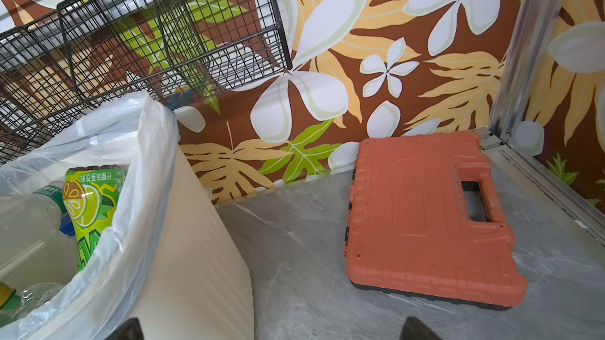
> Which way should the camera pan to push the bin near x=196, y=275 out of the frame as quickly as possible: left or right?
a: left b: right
b
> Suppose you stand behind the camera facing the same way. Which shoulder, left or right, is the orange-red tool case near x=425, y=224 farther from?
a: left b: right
a
